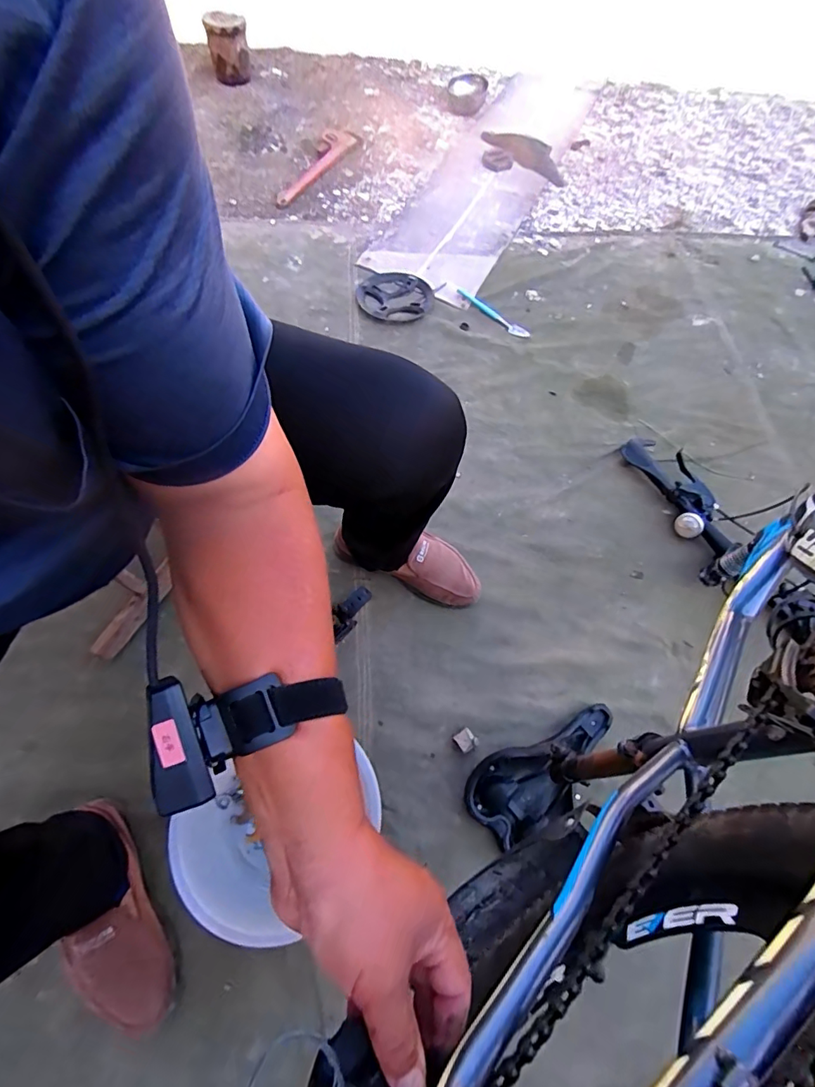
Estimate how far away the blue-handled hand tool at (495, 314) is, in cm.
112.6
